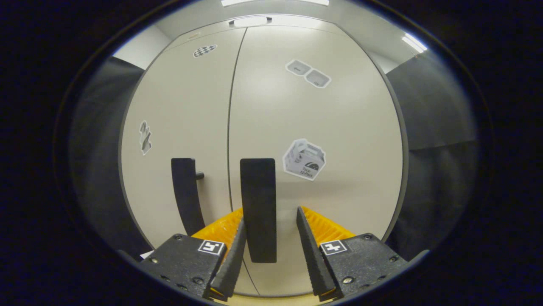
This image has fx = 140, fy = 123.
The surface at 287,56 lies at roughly 151 millimeters from the camera.
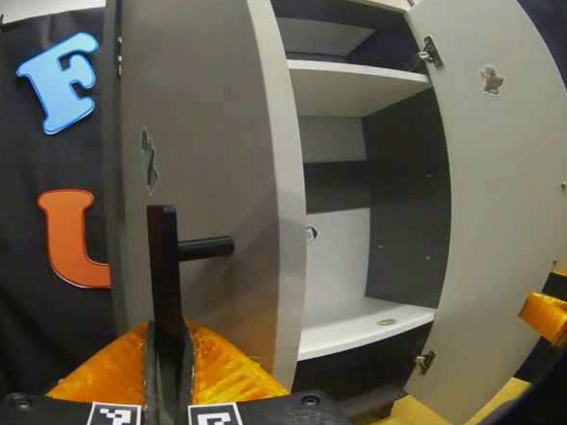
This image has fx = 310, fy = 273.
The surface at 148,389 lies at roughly 75 millimeters from the camera.
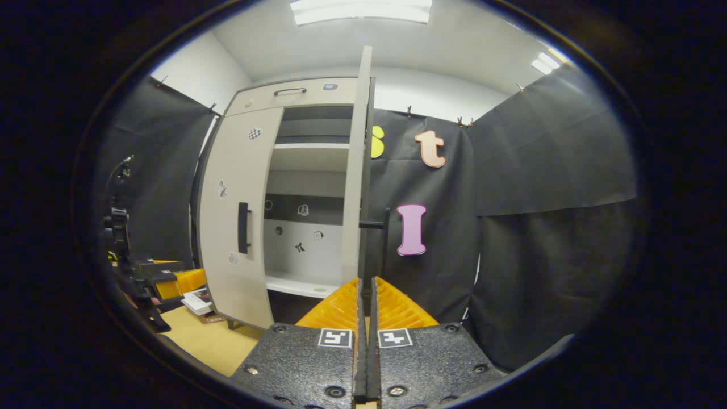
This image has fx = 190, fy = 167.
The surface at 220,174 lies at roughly 410 millimeters from the camera.
